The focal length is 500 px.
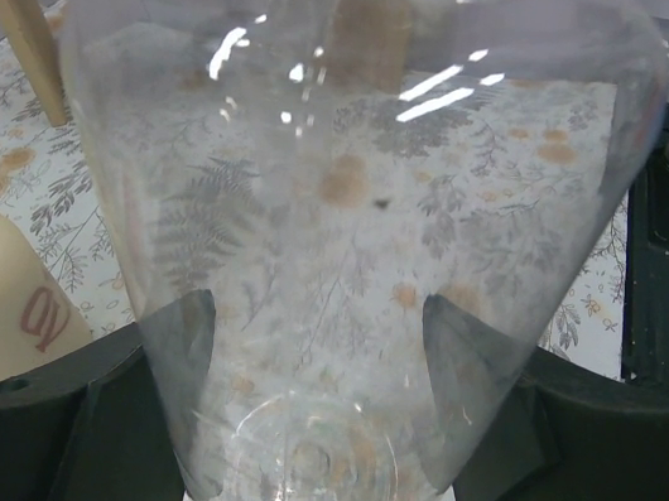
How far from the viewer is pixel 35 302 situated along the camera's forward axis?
256 mm

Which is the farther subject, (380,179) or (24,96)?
(24,96)

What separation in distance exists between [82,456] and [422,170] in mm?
414

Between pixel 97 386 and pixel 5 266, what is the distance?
0.202 meters

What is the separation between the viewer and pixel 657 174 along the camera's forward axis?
0.441m

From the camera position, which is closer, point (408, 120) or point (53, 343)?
point (53, 343)

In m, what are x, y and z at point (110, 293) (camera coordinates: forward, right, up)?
(0.358, -0.164, -0.031)

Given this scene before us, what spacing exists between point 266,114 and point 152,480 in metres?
0.385

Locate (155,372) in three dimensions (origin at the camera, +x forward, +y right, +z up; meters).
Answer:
(0.098, -0.035, -0.024)

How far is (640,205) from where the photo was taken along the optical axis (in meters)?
0.424

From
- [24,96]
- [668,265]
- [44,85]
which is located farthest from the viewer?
[24,96]

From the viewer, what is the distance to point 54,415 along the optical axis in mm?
62

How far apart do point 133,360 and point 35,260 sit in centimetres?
21.1

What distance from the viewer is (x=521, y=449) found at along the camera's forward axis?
75 mm

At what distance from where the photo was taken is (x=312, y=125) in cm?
44.4

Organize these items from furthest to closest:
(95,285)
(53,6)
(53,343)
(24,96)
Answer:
(53,6)
(24,96)
(95,285)
(53,343)

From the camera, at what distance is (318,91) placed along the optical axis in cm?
45.9

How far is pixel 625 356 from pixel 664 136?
0.825 ft

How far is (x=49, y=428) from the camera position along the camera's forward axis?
0.200 feet

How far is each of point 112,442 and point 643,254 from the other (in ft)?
1.387

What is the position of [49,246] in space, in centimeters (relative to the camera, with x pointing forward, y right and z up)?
(38.2, -22.4, 0.3)

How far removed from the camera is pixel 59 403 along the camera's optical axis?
0.210 feet

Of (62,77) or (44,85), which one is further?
(62,77)
